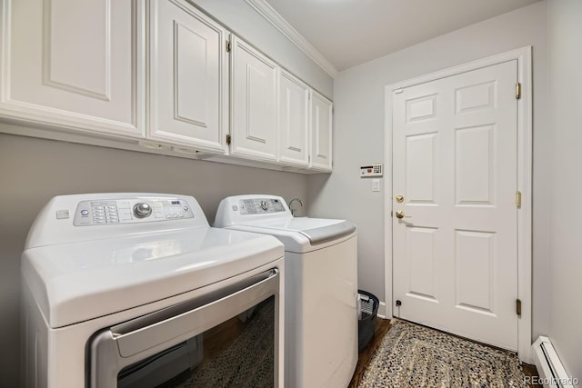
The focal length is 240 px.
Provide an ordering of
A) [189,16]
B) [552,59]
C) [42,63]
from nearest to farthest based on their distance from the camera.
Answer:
1. [42,63]
2. [189,16]
3. [552,59]

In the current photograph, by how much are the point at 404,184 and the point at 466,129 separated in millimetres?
627

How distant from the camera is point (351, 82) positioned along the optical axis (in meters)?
2.49

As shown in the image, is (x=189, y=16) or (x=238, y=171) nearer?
(x=189, y=16)

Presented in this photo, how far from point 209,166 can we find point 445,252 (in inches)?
78.0

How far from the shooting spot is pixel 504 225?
1779 millimetres

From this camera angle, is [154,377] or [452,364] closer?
[154,377]

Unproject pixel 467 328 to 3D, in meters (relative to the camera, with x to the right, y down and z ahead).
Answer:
(1.39, 1.06, 1.91)

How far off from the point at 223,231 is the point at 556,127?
2119 mm

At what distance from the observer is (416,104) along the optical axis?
2143 mm

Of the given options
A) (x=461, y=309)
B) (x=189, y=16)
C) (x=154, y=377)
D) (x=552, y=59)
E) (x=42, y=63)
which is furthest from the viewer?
(x=461, y=309)

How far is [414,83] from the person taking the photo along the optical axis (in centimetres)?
214

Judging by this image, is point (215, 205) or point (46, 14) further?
point (215, 205)

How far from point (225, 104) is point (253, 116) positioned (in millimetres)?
225

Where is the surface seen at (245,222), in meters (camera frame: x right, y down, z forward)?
(-0.29, 0.18, 1.51)

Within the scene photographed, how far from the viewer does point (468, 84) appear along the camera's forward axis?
191 centimetres

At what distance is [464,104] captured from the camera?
1.93 metres

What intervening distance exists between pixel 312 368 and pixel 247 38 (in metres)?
1.90

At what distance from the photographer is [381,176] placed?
2.29 metres

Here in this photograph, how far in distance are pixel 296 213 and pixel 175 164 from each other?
1.37m

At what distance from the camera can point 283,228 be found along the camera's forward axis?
1268 millimetres

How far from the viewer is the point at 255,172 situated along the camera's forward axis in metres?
2.01

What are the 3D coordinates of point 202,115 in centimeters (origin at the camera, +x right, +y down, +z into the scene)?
(-47, -42, 129)
